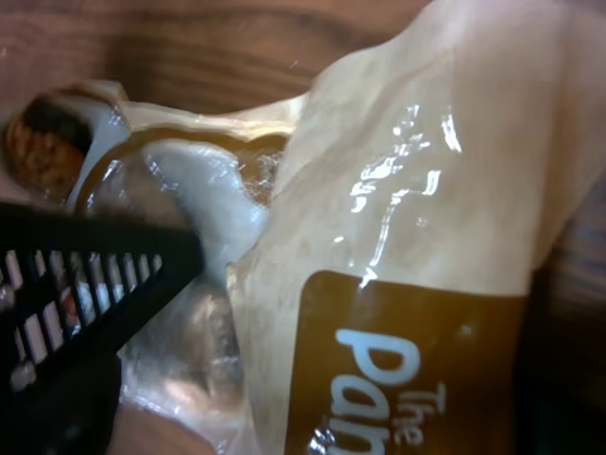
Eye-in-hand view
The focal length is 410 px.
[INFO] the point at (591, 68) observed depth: 8 cm
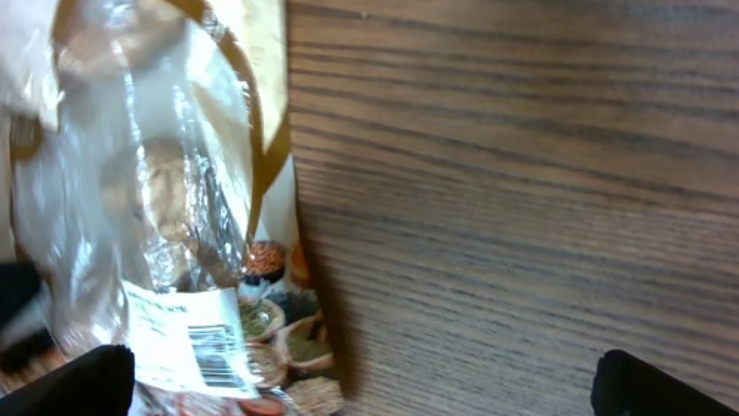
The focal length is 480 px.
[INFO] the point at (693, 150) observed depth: 12 cm
